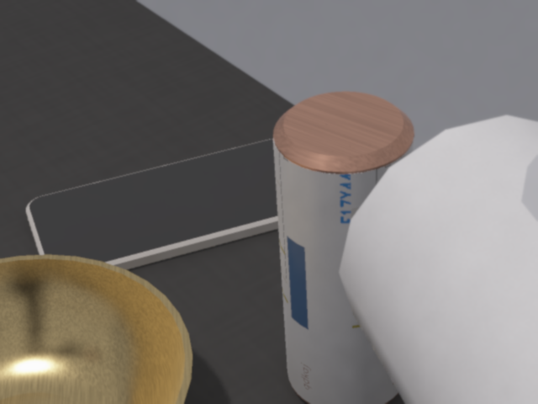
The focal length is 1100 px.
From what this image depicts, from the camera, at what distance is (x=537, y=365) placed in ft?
0.79

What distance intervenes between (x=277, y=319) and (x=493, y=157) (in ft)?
0.81

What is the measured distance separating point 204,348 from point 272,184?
0.12 m

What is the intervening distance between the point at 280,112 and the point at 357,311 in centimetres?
36.5

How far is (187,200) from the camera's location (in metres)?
0.59

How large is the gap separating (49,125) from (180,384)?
28.3 centimetres

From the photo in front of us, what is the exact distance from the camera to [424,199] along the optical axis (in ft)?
0.95

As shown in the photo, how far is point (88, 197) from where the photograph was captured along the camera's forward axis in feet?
1.96

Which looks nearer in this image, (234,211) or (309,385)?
(309,385)

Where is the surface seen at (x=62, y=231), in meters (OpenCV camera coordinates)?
(-0.108, 0.016, 0.574)

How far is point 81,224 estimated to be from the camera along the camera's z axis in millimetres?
578

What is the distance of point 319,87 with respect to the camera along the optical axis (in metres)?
2.40

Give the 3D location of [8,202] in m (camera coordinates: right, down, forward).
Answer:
(-0.145, 0.000, 0.612)

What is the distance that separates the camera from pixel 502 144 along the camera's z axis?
0.30m

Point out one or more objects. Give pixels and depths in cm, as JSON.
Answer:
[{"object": "can", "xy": [313, 228], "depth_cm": 41.2}]

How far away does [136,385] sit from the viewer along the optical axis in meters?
0.47

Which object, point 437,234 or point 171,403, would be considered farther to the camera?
point 171,403

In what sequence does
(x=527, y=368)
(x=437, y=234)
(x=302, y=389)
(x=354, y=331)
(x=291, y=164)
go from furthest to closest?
1. (x=302, y=389)
2. (x=354, y=331)
3. (x=291, y=164)
4. (x=437, y=234)
5. (x=527, y=368)
